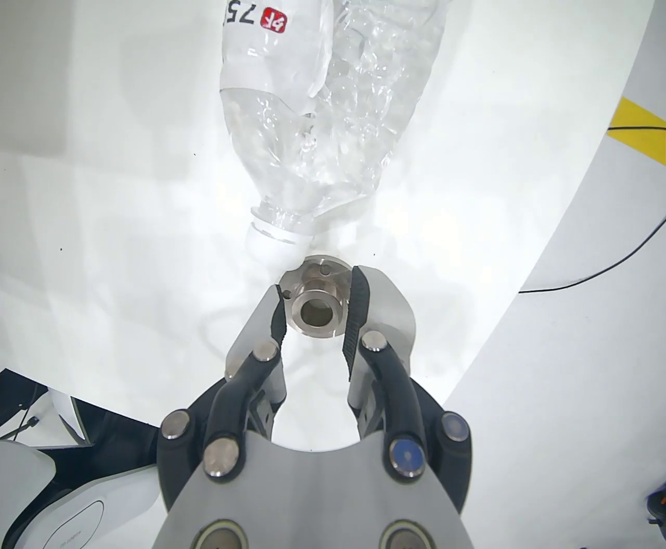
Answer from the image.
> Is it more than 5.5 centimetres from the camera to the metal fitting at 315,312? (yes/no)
Yes
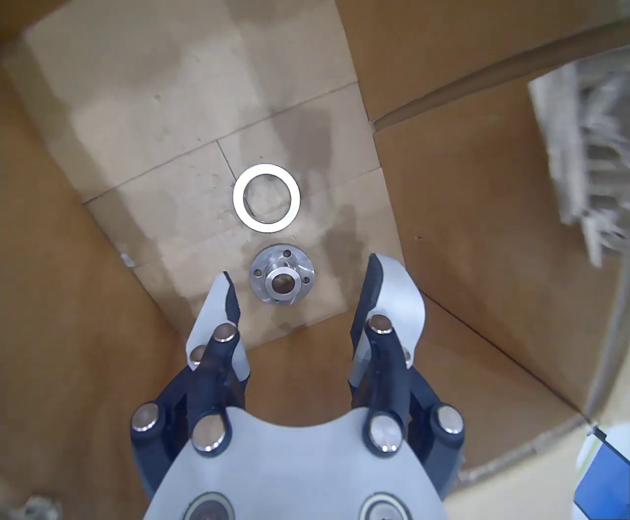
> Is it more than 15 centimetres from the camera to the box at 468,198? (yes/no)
No
